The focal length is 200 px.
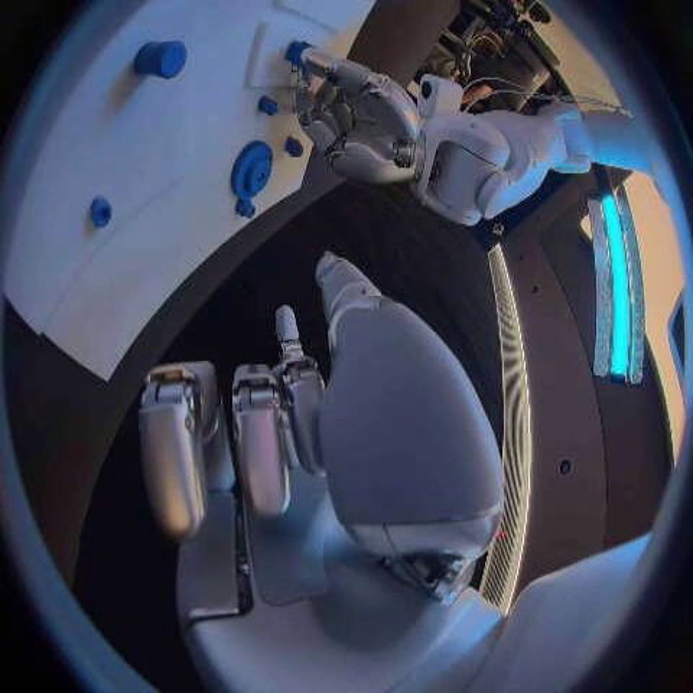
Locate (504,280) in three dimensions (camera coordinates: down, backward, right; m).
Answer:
(-0.619, -1.763, 1.924)

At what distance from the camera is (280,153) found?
0.213 meters

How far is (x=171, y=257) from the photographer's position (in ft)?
0.494

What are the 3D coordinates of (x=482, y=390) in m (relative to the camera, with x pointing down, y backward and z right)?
(0.255, -1.179, 1.029)

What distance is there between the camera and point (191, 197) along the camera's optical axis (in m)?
0.133

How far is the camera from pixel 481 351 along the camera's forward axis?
4.307ft

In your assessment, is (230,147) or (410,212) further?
(410,212)

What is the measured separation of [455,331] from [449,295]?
0.851 feet

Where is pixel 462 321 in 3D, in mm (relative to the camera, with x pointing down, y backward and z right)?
(-154, -1310, 928)

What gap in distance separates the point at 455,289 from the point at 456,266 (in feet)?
0.995

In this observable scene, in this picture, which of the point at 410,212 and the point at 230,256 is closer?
the point at 230,256

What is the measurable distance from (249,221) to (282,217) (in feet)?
0.394

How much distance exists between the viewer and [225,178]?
160 mm

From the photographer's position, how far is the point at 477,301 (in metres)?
1.538

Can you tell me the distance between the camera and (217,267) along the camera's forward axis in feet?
0.846

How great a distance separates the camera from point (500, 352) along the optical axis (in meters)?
1.468

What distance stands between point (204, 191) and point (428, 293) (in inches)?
51.48

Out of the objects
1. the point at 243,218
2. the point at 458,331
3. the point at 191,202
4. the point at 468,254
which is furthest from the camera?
the point at 468,254

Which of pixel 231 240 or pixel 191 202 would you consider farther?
pixel 231 240

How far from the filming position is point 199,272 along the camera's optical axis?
22.5 cm

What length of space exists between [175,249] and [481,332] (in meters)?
1.847

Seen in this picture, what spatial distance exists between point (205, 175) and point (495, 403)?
178.0 cm

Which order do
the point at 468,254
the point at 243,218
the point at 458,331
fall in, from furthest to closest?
the point at 468,254, the point at 458,331, the point at 243,218
